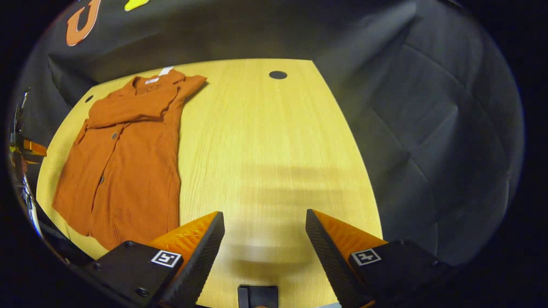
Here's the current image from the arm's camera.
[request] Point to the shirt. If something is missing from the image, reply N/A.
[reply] (125, 161)
